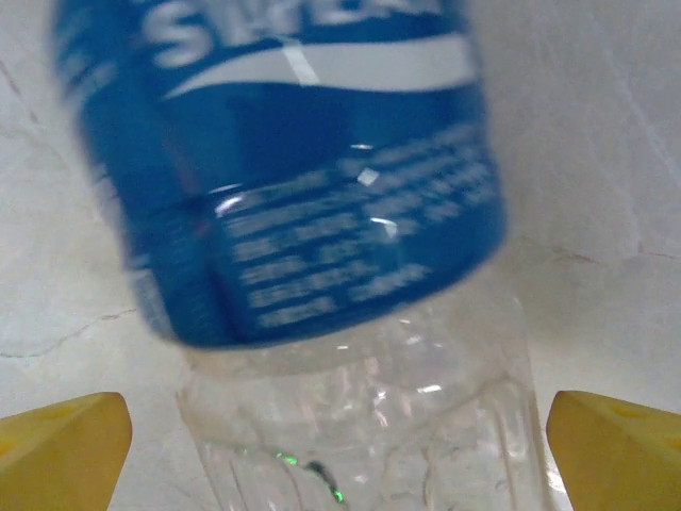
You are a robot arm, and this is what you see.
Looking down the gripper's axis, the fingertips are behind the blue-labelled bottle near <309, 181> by three centimetres.
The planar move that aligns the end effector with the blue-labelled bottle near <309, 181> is one centimetre left and five centimetres up.
